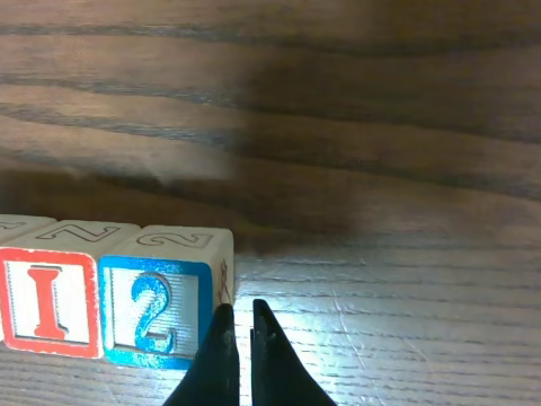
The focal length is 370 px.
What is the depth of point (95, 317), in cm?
9.4
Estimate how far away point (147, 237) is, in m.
0.105
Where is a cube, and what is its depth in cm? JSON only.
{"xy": [47, 259], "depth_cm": 9.3}
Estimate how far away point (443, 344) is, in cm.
11.1
